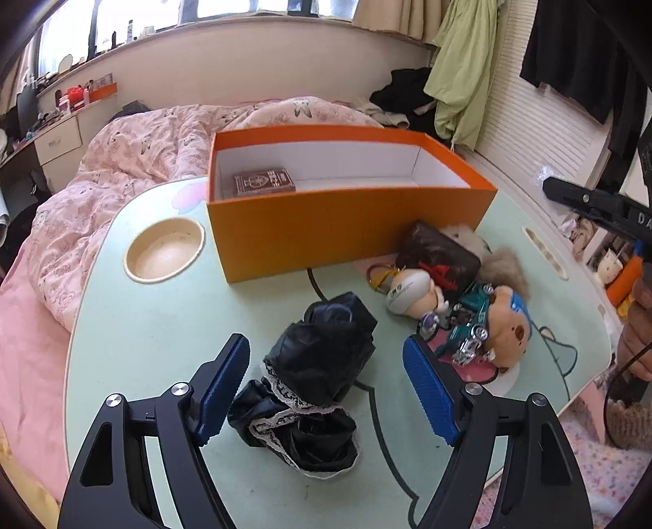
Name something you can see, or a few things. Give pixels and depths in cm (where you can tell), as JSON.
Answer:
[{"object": "toy car", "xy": [468, 330], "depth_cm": 15.2}, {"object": "dark wallet", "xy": [438, 254], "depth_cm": 16.3}, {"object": "plush bear", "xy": [507, 325], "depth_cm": 14.1}, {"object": "crumpled black lace-trimmed cloth", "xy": [313, 374]}, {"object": "orange box", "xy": [326, 227], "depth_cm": 15.5}, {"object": "cup-recess", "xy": [164, 250], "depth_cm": 18.8}]

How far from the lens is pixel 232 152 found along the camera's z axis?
0.206 metres

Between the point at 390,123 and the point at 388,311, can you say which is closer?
the point at 388,311

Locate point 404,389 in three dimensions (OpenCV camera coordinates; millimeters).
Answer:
(47, 71, 136)

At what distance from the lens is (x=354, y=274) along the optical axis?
19.0cm

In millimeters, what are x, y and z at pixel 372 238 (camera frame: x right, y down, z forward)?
(33, -26, 182)

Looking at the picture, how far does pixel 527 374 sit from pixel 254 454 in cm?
23.1

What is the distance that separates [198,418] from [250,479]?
78mm

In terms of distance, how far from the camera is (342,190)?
13.6cm

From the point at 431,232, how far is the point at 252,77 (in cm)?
126.9

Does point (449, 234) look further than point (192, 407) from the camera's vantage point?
Yes

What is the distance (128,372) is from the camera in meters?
0.116

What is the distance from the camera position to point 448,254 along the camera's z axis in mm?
161

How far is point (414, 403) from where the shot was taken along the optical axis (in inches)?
5.19

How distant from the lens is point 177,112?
64.0 cm

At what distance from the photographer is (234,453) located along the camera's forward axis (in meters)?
0.106

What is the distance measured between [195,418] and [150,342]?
10.7 cm

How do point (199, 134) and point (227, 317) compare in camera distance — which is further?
point (199, 134)
